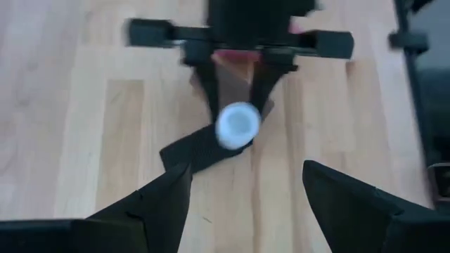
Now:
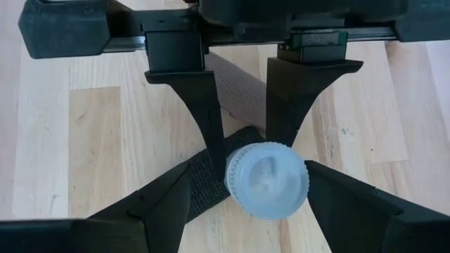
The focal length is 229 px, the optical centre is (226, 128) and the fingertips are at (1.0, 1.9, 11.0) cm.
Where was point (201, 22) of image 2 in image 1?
[212, 36]
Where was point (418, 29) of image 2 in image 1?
[326, 49]
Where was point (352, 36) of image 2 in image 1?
[297, 51]
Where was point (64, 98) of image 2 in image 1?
[104, 84]
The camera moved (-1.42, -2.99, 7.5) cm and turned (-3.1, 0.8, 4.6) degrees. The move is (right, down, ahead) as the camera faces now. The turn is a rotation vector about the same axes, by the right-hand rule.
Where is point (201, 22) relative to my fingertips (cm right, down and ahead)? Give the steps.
Match in image 1: (212, 36)
Lens distortion: small
With the camera's turn undone = (212, 36) rotated by (3.1, -0.8, -4.6) degrees = (200, 23)
Shift in x = 200 - 201 = -1 px, too small to triangulate
Depth by eye: about 10.0 cm
Right of the camera = (x - centre x) * depth / focal length = (201 - 226) * 10.0 / 229 = -1.1 cm
Down from the camera = (y - centre y) * depth / focal length = (22 - 128) * 10.0 / 229 = -4.6 cm
Offset = (right, down, depth) - fingertips = (-1.1, -4.6, 10.0) - (1.0, 1.9, 11.0) = (-2.1, -6.5, -1.0) cm
Would the fingertips close on that exact spot? no
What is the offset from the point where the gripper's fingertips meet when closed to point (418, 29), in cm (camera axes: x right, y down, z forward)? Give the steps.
Match in image 1: (326, 49)
Lens distortion: small
With the camera's turn undone = (326, 49) rotated by (3.1, -0.8, -4.6) degrees = (317, 28)
Shift in x = 317 - 418 = -101 px
Pixels from centre = 317 - 226 = 91 px
Depth = (focal length * move right - pixels from centre * move ahead) / shift = (229 * (-1.42) - 91 * 7.5) / (-101) = (-325.18 - 682.5) / (-101) = -1007.68 / (-101) = 10.0 cm
Right of the camera = (x - centre x) * depth / focal length = (418 - 226) * 10.0 / 229 = 8.4 cm
Down from the camera = (y - centre y) * depth / focal length = (29 - 128) * 10.0 / 229 = -4.3 cm
Offset = (right, down, depth) - fingertips = (8.4, -4.3, 10.0) - (1.0, 1.9, 11.0) = (7.4, -6.2, -1.0) cm
Would the fingertips close on that exact spot? no
